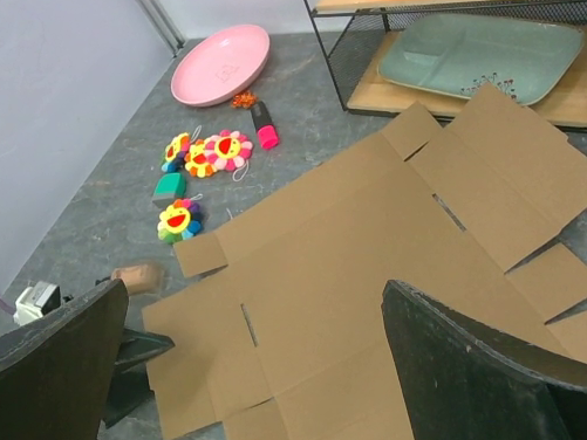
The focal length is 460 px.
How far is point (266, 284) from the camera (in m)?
0.547
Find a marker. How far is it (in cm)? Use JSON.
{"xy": [263, 121], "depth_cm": 69.5}
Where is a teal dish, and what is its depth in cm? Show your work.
Location: (446, 53)
Endpoints: (390, 48), (568, 67)
Size in the image = sqrt((568 - 390)^2 + (67 - 48)^2) = 179 px
True size ≈ 21.6 cm
Depth = focal length * true size / size in the image = 460 * 21.6 / 179 = 55.5 cm
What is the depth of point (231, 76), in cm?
80.9
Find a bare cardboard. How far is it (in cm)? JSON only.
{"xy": [455, 211], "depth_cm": 49.5}
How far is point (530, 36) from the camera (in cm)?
53.5
